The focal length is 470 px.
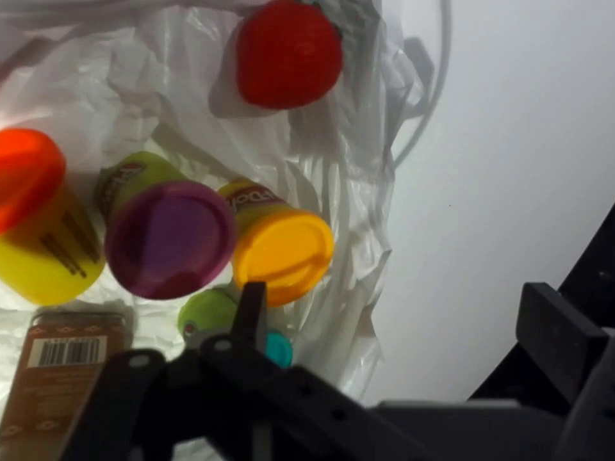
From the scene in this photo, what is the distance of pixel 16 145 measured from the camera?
0.543 ft

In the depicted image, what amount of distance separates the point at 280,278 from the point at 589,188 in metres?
0.441

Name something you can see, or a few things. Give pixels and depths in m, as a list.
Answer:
- yellow-orange lid (285, 252): 0.210 m
- purple lid (173, 239): 0.183 m
- teal lid (278, 348): 0.254 m

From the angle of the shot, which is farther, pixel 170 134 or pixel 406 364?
pixel 406 364

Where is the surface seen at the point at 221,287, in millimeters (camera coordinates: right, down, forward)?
(-49, 32, 265)

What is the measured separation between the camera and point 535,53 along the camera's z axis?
338 mm

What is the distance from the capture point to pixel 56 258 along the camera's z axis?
0.169 meters

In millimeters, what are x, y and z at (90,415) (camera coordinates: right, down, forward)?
(-42, 35, 89)

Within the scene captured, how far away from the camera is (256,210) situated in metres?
0.208

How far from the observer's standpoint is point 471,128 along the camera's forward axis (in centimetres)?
34.3

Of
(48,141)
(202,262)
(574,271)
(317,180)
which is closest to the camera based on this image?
(48,141)

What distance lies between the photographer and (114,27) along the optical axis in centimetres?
17.5

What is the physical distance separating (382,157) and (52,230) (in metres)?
0.145

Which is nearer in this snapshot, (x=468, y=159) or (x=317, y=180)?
(x=317, y=180)

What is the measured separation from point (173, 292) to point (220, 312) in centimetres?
6.5

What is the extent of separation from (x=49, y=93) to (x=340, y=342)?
0.191 m

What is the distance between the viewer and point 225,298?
0.263m

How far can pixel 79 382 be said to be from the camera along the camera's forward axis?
0.192 m
